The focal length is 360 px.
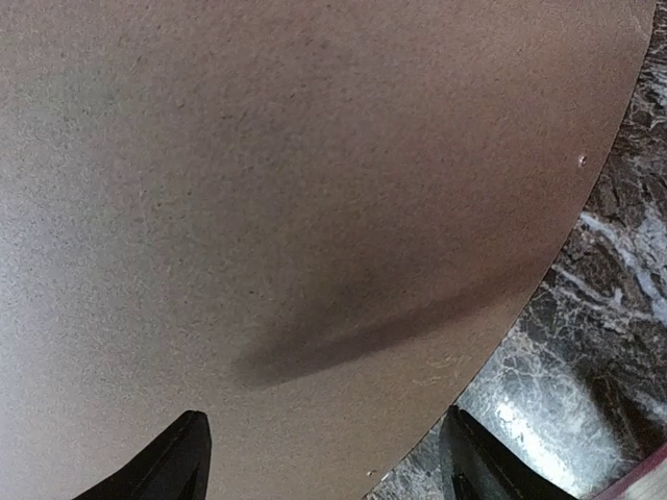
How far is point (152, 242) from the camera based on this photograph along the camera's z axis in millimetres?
74

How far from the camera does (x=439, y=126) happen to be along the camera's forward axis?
0.247 feet

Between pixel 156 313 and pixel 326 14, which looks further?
pixel 156 313

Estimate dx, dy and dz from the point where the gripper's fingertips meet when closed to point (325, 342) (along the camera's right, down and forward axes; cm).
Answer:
(0.0, -2.6, 0.7)

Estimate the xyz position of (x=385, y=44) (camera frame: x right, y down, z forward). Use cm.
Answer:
(1.2, -4.2, 6.4)

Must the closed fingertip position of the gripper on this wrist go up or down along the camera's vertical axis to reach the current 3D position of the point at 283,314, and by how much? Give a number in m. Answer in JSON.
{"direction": "up", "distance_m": 0.035}

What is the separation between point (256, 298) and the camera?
0.287 feet

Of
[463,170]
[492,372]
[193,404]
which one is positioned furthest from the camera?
[492,372]

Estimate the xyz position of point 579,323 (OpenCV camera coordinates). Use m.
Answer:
(0.089, 0.025, 0.101)

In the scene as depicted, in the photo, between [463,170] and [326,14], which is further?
[463,170]

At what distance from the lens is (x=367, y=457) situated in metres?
0.15

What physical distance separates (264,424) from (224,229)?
7.7cm

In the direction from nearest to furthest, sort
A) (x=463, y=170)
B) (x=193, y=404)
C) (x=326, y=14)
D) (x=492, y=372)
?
(x=326, y=14) → (x=463, y=170) → (x=193, y=404) → (x=492, y=372)

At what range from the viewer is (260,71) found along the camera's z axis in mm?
62

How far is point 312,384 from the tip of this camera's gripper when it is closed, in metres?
0.02

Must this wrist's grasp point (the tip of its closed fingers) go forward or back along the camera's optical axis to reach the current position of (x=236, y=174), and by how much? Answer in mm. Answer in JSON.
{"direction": "back", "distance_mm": 22}

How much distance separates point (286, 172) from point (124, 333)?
6.2 cm

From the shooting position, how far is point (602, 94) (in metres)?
0.08

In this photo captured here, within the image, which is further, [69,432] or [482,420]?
[482,420]

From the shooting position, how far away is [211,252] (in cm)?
7.9

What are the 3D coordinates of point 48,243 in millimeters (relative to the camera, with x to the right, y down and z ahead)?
(-66, -2, 68)

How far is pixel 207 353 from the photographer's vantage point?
9.4 centimetres

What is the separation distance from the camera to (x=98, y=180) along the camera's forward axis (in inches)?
2.55

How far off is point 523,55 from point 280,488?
0.20 m

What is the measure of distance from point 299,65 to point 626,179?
0.11 metres

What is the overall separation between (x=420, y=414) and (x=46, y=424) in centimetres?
15.7

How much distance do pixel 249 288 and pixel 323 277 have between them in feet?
0.06
